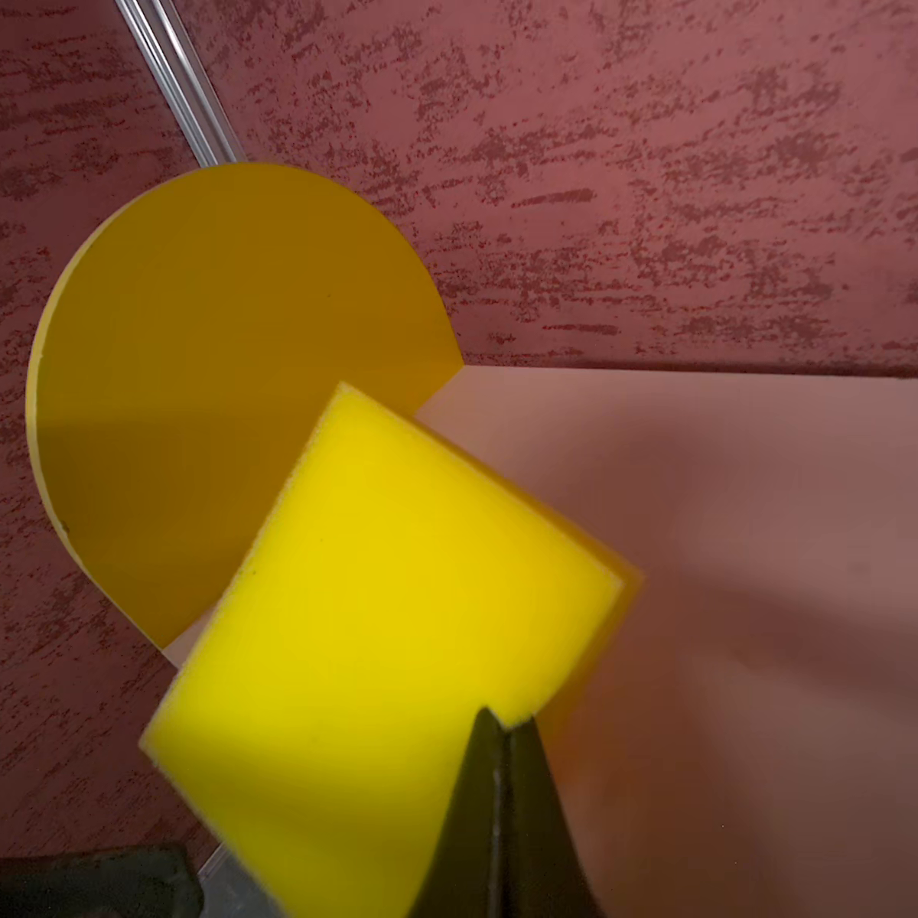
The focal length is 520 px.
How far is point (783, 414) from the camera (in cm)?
19.3
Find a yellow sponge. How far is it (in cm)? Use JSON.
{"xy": [391, 636], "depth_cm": 9.8}
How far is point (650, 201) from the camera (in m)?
0.301
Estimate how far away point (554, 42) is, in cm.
28.3
